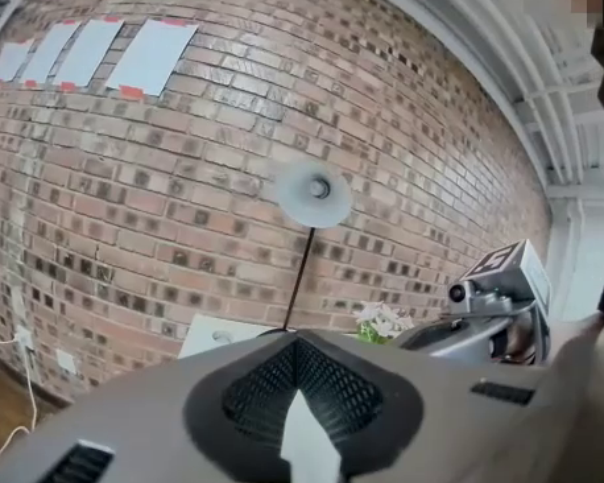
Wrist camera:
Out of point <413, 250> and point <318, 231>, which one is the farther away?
point <413, 250>

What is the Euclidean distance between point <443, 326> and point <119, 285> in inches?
28.4

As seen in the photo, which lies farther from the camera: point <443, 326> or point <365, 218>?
point <365, 218>

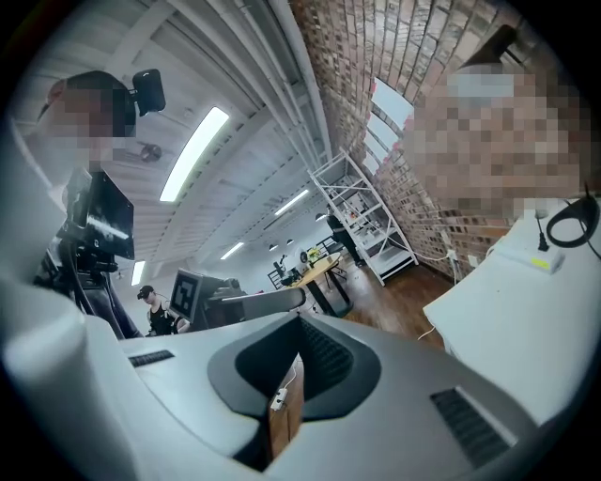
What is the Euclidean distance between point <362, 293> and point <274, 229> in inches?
120.4

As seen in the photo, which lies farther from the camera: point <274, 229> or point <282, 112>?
point <274, 229>

